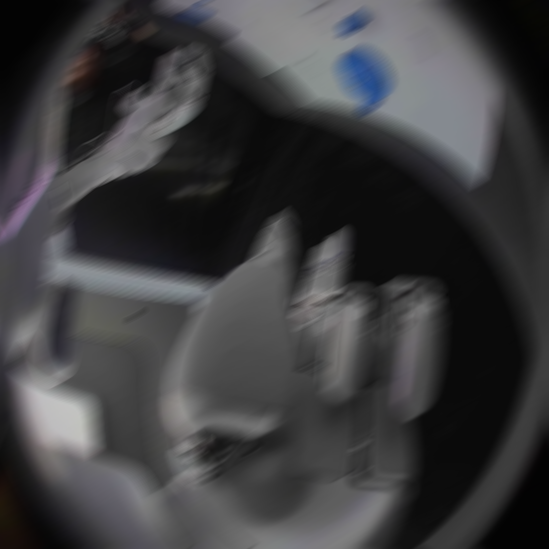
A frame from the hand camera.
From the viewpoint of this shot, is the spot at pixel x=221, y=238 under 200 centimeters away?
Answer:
yes
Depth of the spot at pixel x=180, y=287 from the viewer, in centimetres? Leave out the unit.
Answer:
129.1
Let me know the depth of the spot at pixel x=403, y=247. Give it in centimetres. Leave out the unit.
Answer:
35.7
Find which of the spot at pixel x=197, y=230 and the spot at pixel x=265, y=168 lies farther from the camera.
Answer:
spot at pixel x=197, y=230
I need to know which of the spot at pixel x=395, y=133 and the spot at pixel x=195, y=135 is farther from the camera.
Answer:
spot at pixel x=195, y=135
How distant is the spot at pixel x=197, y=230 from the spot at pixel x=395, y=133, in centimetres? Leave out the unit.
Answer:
130.5
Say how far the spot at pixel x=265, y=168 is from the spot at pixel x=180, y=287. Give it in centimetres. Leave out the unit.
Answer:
109.7
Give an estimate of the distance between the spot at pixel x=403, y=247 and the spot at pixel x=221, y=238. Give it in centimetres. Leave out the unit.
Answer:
128.6
